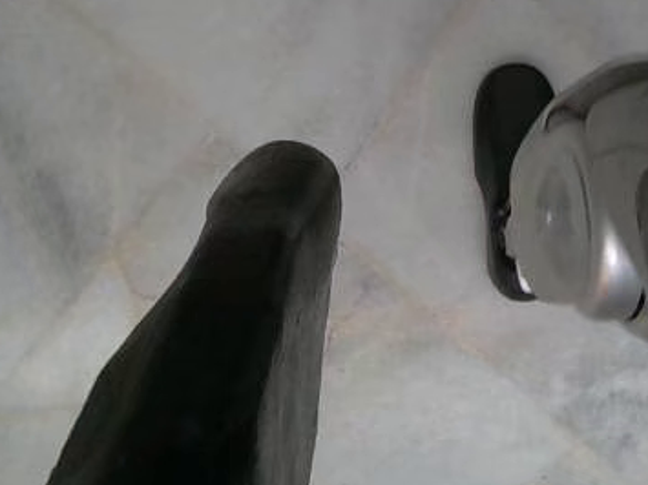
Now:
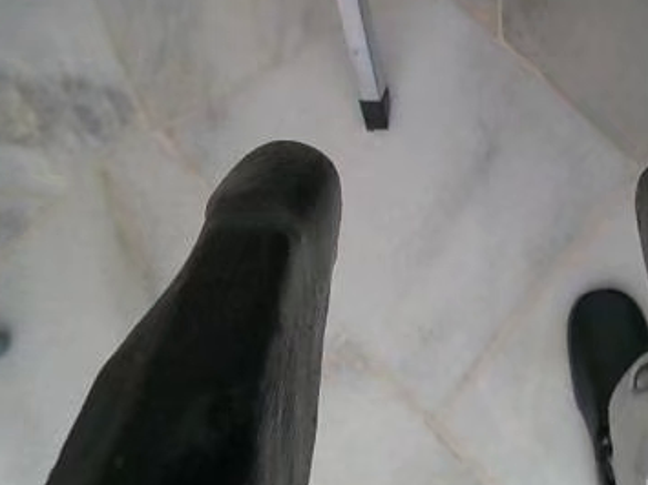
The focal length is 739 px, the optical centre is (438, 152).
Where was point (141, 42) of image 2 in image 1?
out of view
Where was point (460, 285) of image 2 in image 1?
[335, 73]
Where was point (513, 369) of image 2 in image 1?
[396, 155]
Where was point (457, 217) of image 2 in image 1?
[326, 0]
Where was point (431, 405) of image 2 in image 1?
hidden
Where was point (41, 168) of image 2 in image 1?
out of view
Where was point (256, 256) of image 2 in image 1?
on the gripper
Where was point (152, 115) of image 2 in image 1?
out of view
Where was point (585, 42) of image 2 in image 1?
out of view
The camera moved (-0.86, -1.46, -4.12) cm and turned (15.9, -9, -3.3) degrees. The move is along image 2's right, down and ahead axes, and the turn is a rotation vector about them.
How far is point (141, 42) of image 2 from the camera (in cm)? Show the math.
In image 1: out of view, so can't triangulate
Depth ≈ 71.8 cm
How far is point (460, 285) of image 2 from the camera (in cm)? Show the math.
In image 1: (335, 73)
Lens distortion: small
Without the rotation = (335, 73) rotated by (-15.9, 9, 3.3) degrees = (451, 277)
Disparity in x = 451 − 460 = -9 px, too small to triangulate
Depth ≈ 64.1 cm
